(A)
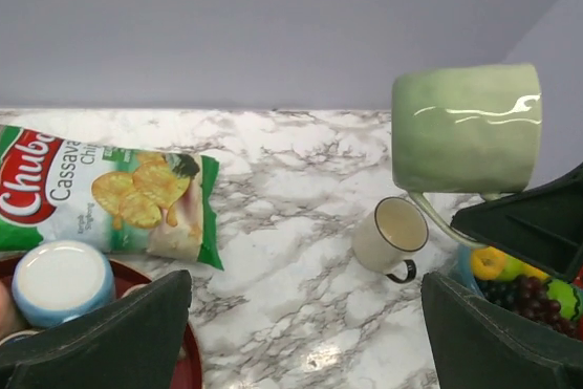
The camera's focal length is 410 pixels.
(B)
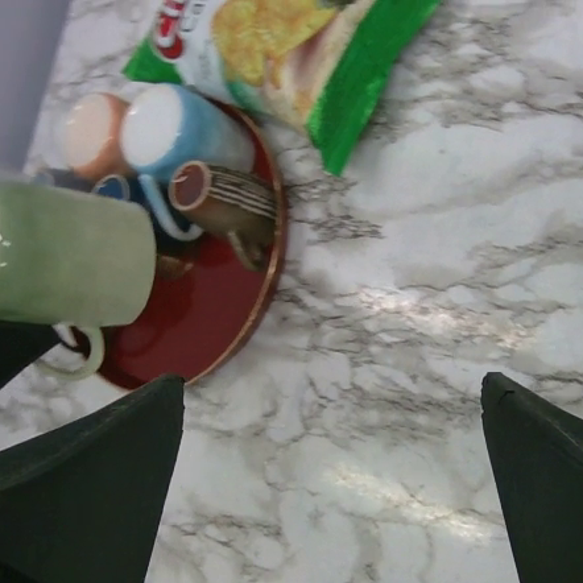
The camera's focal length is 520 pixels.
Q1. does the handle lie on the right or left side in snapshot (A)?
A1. right

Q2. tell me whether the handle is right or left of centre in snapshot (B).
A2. left

